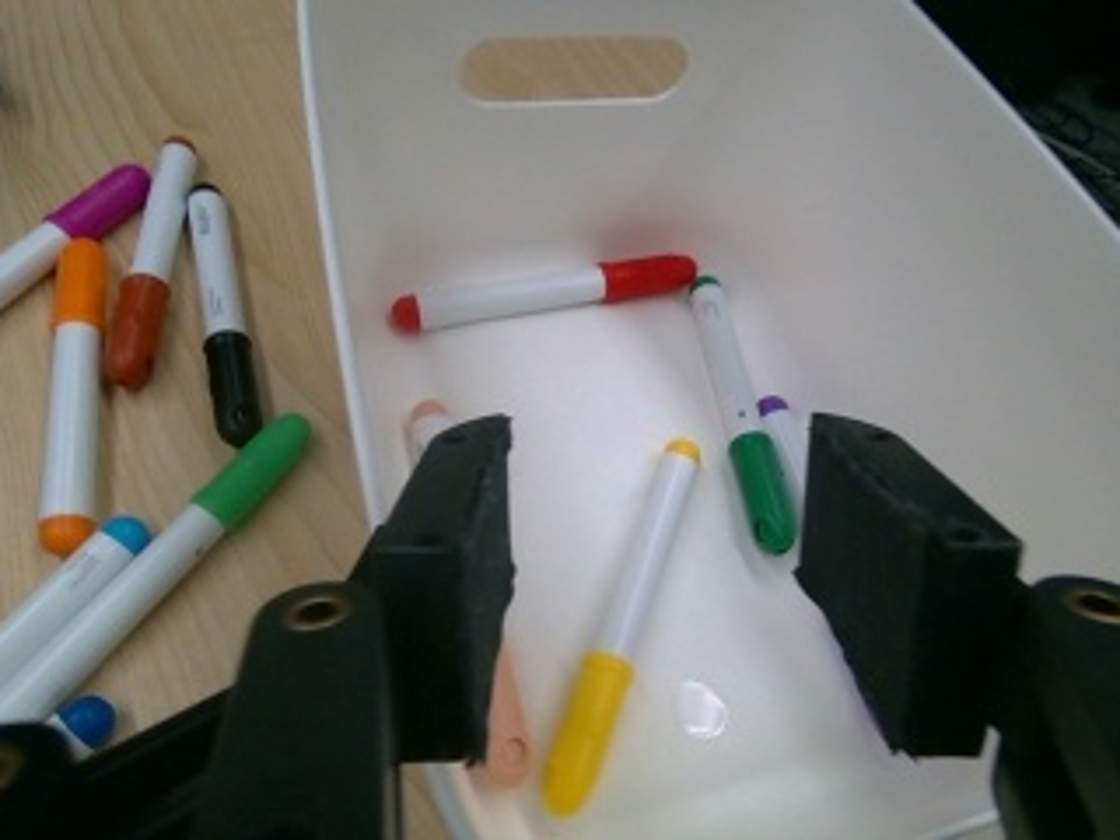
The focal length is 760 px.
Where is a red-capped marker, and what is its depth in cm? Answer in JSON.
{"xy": [439, 306], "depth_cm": 30.4}
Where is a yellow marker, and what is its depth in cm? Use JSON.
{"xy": [582, 743], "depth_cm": 23.1}
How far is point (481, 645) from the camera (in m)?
0.079
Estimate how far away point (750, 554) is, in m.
0.283
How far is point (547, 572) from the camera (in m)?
0.267
